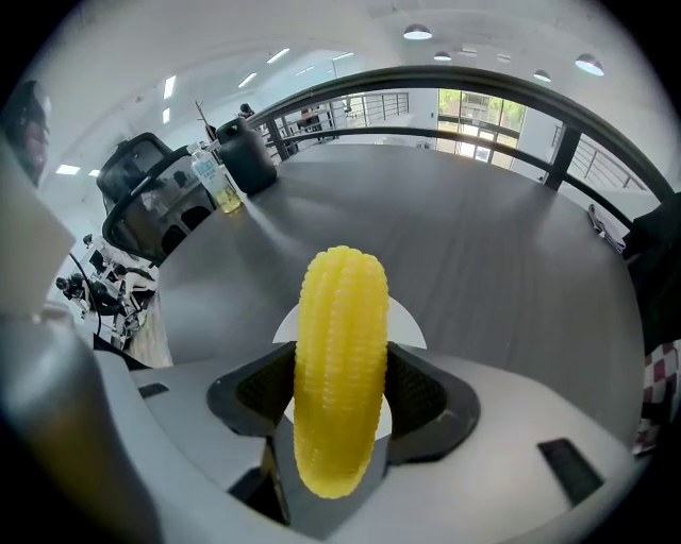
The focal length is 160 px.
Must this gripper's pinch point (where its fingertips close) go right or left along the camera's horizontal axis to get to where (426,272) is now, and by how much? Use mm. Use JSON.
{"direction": "right", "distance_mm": 101}

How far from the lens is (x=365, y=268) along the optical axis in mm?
85

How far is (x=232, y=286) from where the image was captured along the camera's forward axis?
215mm

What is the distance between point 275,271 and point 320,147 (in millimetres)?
543

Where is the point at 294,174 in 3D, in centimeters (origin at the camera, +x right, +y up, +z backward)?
(-12.9, 25.4, -39.0)

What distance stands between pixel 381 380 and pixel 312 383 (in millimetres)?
36

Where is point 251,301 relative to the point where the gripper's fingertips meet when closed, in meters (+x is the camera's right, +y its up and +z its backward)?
(-0.112, 0.010, -0.088)

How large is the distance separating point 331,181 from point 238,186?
0.29 meters

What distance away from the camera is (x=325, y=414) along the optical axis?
0.06 meters

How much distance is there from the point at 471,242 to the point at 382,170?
0.789 feet

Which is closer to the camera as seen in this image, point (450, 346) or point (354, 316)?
point (354, 316)

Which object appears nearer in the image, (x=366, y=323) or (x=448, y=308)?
(x=366, y=323)

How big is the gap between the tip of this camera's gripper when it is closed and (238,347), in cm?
13.6

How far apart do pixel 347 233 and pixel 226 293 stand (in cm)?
20.3

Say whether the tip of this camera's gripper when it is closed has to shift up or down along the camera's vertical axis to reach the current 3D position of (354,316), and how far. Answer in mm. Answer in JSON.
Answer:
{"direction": "up", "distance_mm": 30}

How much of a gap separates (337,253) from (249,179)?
45.6 cm

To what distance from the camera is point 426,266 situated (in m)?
0.17

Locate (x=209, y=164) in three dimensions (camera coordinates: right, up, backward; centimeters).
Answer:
(-32.6, 25.7, -28.5)

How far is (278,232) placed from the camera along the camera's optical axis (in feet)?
0.85

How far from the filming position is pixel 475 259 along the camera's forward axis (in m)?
0.16

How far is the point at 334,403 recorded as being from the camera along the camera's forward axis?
0.06 meters

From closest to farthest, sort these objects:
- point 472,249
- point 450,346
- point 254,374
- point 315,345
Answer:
1. point 254,374
2. point 315,345
3. point 450,346
4. point 472,249

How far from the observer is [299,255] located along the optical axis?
0.723 feet

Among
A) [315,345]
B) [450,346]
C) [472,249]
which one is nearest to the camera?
[315,345]

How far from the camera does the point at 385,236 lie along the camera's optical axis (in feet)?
0.68

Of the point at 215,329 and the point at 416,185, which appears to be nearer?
the point at 215,329

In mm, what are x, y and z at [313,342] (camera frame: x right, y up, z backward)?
(-14, -36, -73)
